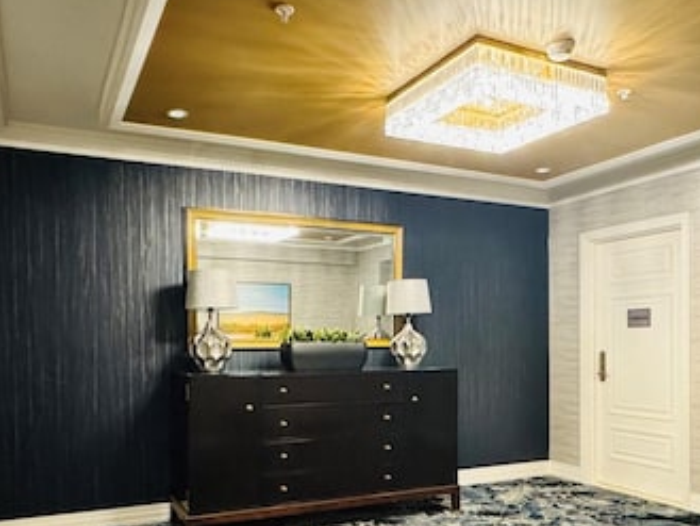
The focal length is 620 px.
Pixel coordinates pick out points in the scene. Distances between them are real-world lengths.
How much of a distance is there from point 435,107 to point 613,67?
0.95 metres

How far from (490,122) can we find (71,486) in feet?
11.9

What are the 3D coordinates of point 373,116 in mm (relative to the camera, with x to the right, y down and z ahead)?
(151, -894, 4079)

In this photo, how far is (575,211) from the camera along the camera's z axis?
19.3 feet

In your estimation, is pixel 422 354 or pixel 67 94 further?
pixel 422 354

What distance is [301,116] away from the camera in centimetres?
409

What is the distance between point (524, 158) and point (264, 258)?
2.19 meters

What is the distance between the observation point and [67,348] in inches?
166

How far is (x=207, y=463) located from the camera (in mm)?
3834

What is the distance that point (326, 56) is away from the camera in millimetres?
3258

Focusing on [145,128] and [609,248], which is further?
[609,248]

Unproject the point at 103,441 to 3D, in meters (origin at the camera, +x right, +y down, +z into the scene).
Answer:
(-1.72, 1.27, 4.21)

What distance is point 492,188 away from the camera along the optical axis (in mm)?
5792

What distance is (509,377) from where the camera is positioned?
575 cm

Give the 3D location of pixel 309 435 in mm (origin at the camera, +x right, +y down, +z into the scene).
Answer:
(-279, 1212, 4179)

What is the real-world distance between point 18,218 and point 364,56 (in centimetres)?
258

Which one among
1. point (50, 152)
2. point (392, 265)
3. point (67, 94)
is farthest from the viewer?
point (392, 265)

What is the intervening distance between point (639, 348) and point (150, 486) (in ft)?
13.4

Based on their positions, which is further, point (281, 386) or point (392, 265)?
point (392, 265)

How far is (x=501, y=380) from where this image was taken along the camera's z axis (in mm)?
5706

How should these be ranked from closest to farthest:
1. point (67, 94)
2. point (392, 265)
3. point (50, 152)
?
point (67, 94), point (50, 152), point (392, 265)

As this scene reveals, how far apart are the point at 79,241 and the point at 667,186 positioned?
14.7 feet

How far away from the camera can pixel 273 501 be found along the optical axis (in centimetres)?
398
